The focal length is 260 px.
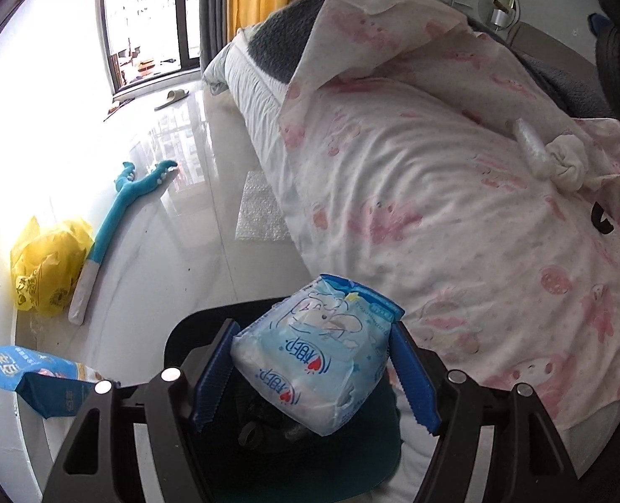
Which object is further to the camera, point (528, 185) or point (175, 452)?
point (528, 185)

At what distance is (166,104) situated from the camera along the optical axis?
1.187m

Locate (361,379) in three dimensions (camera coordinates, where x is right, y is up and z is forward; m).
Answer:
(0.020, -0.049, 0.089)

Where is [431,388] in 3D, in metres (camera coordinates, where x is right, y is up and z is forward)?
(0.038, -0.043, 0.066)

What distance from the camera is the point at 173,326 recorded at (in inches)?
20.16

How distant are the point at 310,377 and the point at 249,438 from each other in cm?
41.7

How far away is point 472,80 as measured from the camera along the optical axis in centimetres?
22.7

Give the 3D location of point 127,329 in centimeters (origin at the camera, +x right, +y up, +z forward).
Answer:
(-44.0, -18.5, 48.7)

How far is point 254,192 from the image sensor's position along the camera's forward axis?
76.4 cm

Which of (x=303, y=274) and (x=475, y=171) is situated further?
(x=303, y=274)

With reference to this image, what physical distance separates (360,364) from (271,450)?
415 millimetres

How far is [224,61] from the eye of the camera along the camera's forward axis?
2.726ft

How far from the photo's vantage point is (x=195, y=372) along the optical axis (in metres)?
0.074

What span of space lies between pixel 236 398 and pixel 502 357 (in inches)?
18.04

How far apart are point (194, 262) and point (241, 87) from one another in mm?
501

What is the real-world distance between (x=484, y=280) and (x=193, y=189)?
2.702ft

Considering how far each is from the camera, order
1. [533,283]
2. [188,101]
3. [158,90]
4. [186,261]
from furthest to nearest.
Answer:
[158,90] → [188,101] → [186,261] → [533,283]

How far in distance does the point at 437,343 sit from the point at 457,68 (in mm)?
322

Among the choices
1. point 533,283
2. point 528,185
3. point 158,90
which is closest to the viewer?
point 533,283

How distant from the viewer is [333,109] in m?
0.256

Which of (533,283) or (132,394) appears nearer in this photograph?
(132,394)

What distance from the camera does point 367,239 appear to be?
0.225 m

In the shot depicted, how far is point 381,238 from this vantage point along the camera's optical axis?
0.691 feet
